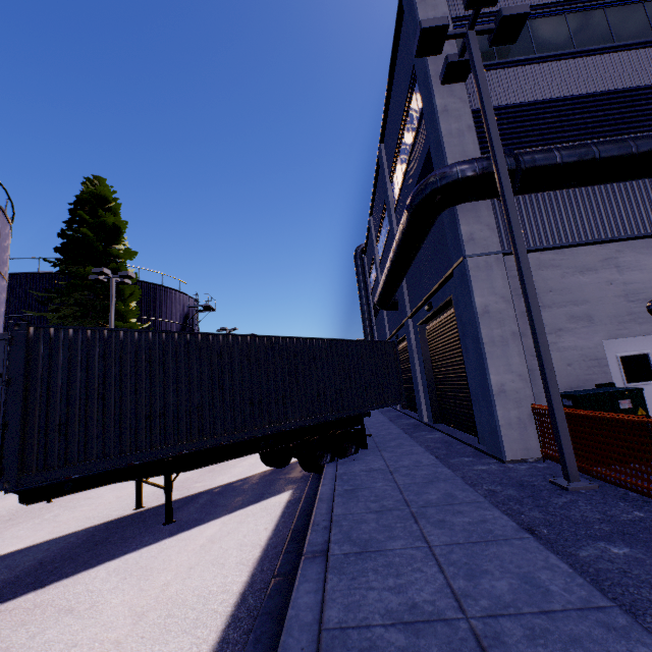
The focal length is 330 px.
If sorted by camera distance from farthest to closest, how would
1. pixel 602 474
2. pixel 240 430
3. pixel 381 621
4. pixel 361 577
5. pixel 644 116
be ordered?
1. pixel 644 116
2. pixel 240 430
3. pixel 602 474
4. pixel 361 577
5. pixel 381 621

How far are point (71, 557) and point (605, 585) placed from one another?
739cm

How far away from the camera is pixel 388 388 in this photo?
1189cm

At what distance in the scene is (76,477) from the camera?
203 inches

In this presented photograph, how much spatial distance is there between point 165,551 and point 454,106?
12.3m

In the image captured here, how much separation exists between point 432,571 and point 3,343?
6.66m

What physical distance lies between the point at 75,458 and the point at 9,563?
2220 mm

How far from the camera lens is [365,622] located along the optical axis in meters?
2.83

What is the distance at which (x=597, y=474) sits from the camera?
568 cm

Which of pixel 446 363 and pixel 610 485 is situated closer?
pixel 610 485

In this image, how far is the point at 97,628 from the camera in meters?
3.56

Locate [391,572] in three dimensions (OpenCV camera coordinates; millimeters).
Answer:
(714, 2674, 3543)

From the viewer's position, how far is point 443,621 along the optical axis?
275 cm

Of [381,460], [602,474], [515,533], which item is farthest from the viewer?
[381,460]

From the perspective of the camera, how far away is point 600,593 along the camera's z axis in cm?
288

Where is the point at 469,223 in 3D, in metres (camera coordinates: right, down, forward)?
(3.78, -2.70, 8.60)

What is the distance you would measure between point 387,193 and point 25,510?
18726 mm

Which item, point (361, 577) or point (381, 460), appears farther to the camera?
point (381, 460)

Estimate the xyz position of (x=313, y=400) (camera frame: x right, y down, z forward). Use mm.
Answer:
(-355, 2087, 9086)

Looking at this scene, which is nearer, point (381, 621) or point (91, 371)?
point (381, 621)

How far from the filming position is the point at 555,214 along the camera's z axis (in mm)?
8727

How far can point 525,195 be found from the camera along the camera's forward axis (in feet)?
26.5

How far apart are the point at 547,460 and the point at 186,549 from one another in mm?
7608
